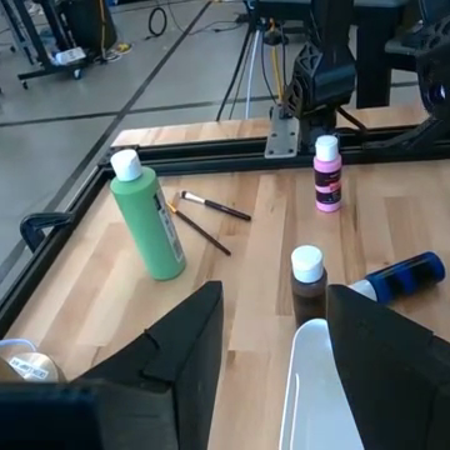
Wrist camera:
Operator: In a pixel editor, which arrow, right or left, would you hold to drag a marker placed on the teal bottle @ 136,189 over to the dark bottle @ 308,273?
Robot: right
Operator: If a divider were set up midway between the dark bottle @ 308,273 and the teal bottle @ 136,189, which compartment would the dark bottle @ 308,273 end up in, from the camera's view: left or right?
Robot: right
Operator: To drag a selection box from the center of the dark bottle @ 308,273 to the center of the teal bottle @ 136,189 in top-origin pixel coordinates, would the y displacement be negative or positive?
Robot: negative
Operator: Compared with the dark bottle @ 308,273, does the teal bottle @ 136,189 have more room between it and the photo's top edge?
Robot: no
